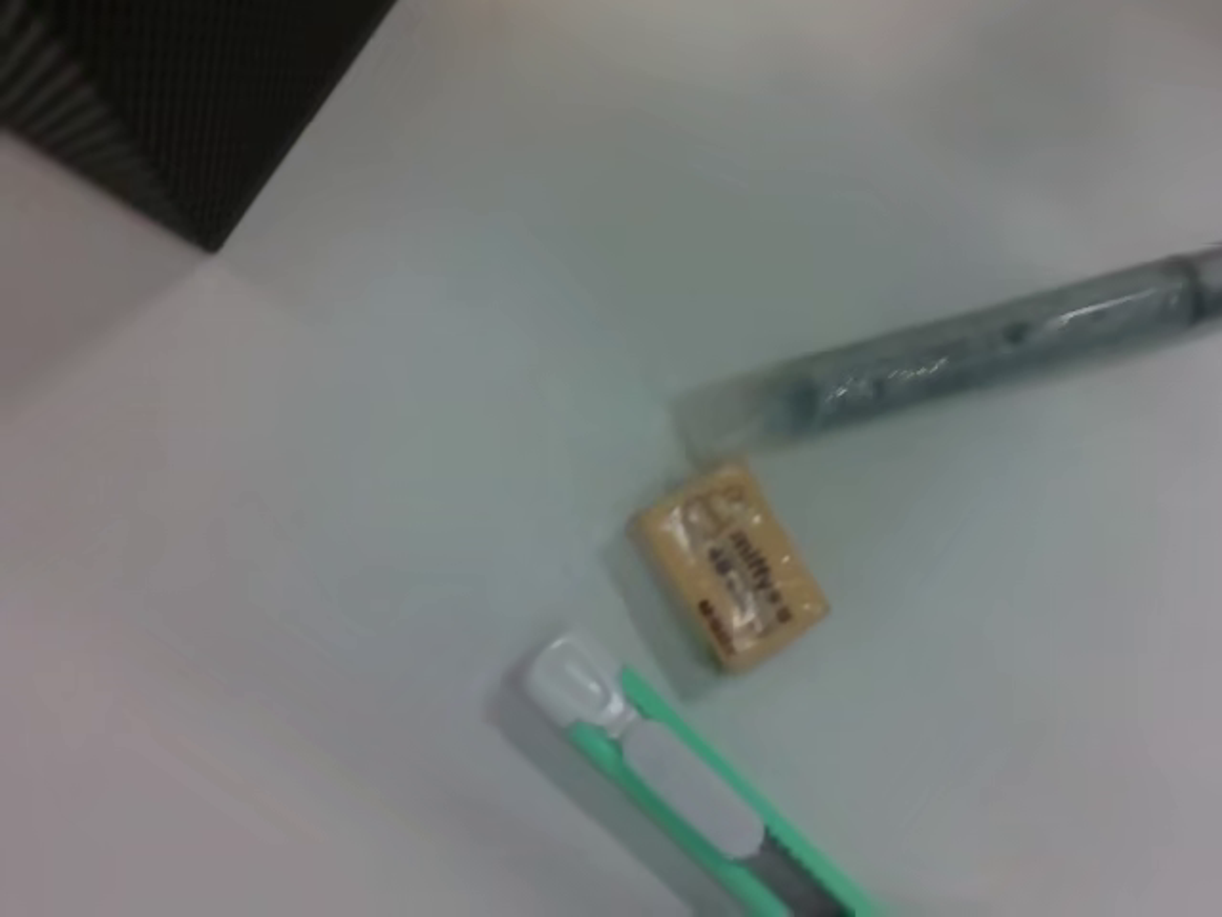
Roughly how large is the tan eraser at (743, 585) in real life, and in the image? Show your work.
True span ≈ 3.2 cm
Edges: (683, 488), (782, 647)
Apparent span = √((782 − 683)² + (647 − 488)²) = 187 px
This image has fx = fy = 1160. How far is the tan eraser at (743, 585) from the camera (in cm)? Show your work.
Depth = focal length × true span / apparent span = 1160 × 3.2 / 187 = 19.9 cm
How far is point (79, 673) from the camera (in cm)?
19.5
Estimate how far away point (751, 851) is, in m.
0.19
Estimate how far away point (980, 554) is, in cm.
21.8
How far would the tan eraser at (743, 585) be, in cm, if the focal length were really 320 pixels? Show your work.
Depth = focal length × true span / apparent span = 320 × 3.2 / 187 = 5.5 cm
